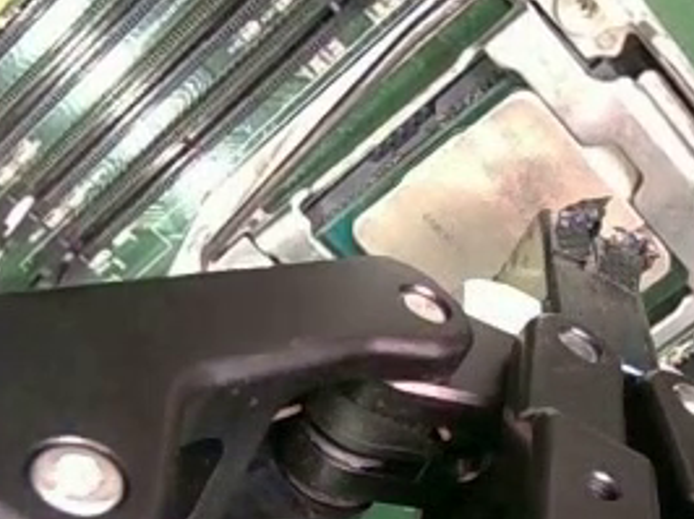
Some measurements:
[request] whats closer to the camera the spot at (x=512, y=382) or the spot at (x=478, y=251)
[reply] the spot at (x=512, y=382)
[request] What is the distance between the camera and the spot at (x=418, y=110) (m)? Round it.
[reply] 0.17 m
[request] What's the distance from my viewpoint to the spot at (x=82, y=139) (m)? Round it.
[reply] 0.17 m
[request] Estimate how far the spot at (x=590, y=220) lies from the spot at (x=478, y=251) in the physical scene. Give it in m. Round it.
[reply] 0.02 m
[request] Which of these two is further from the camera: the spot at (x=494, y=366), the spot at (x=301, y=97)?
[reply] the spot at (x=301, y=97)
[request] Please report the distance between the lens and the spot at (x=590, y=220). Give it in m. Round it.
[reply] 0.16 m
